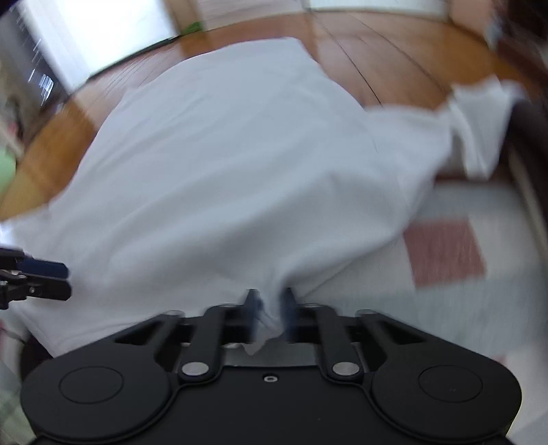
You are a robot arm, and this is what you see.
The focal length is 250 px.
Question: How far does the camera sit from the surface at x=204, y=105 in m? Round it. Leave out the unit.
Answer: 0.34

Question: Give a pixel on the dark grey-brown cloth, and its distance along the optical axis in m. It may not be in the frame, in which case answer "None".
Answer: None

Question: I'd like the distance from the camera to the wooden floor at pixel x=393, y=68. (Unit: m) Round it. Leave out the unit. It may not be in the frame, in which case answer "None".
Answer: 0.32

Question: Point to the pale checked mat. It may not be in the frame, in which case answer "None".
Answer: x=472, y=259

Question: How far is the surface at x=115, y=95 beyond the surface at x=272, y=74 as seen from the camera in m? Round it. Leave out the unit.
Answer: 0.19

